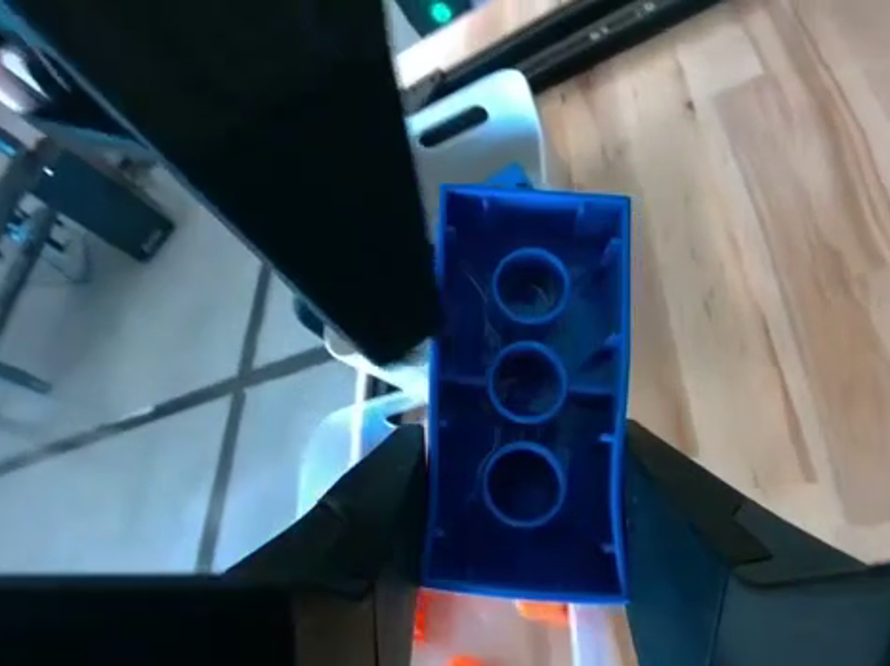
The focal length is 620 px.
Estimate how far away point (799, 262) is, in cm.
32.0
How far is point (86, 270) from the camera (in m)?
3.57
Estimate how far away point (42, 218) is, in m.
3.53
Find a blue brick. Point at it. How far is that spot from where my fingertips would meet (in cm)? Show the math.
Where the fingertips would meet: at (516, 457), depth ≈ 11.0 cm
Blue brick: at (526, 395), depth ≈ 10.2 cm
Ahead = object depth - fingertip depth = 10.2 - 11.0 = -0.8 cm
Right of the fingertips ≈ 0.1 cm
Down from the fingertips ≈ -1.1 cm
Distance = √(ahead² + right² + down²) = √((-0.8)² + 0.1² + (-1.1)²) = 1.4 cm
